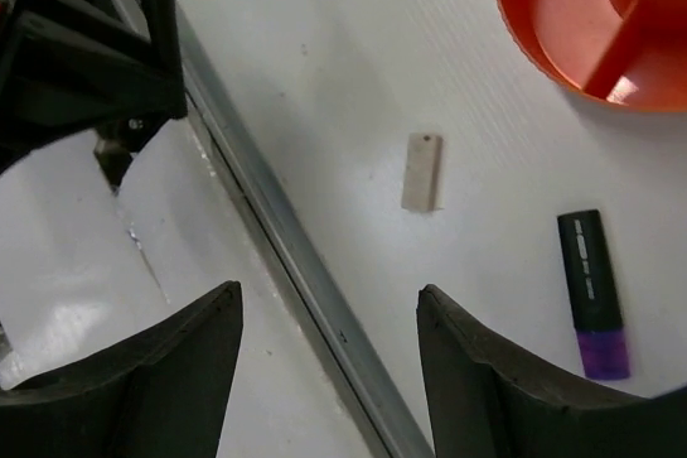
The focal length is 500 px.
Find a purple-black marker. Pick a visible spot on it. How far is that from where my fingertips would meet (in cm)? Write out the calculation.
Where the fingertips would meet: at (328, 293), depth ≈ 14.9 cm
Purple-black marker: at (590, 274), depth ≈ 29.6 cm
Ahead = object depth − fingertip depth = 29.6 − 14.9 = 14.7 cm
Right of the fingertips ≈ 15.2 cm
Down from the fingertips ≈ 0.8 cm
Straight-line distance = √(ahead² + right² + down²) = √(14.7² + 15.2² + 0.8²) = 21.2 cm
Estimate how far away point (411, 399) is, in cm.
38.8
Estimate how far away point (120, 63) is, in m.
0.238
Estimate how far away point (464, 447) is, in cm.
8.9
